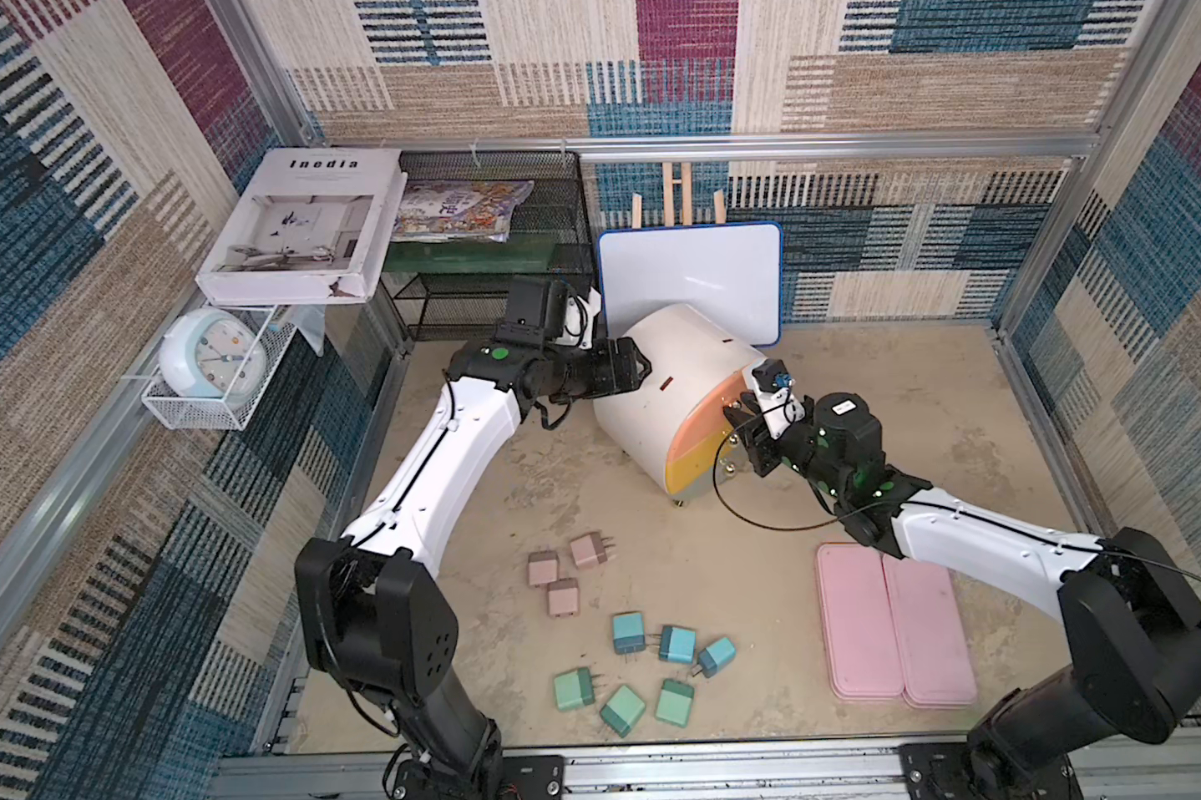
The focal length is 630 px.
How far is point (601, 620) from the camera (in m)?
0.881
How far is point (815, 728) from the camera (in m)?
0.797
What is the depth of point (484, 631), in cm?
87.7
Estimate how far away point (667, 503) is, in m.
0.989
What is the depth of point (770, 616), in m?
0.877
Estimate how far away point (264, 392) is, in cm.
70.5
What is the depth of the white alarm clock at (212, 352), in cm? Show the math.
Physical span ~ 9.4 cm
Edge pixels: (212, 308), (212, 397)
Span in the image = 397 - 308 = 89 px
Distance = focal length * physical span / span in the image = 630 * 9.4 / 89 = 66.5 cm
